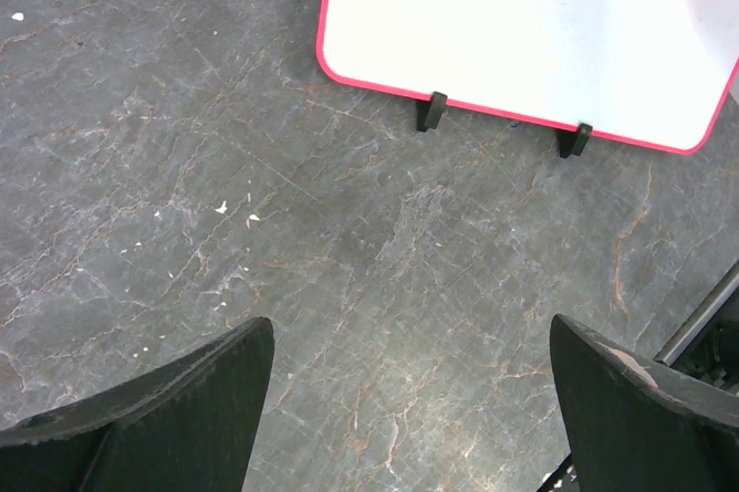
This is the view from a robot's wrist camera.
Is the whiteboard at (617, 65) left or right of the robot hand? right
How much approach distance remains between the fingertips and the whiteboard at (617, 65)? 0.355 meters
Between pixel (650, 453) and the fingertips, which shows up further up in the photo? the fingertips
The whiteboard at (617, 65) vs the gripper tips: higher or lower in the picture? higher
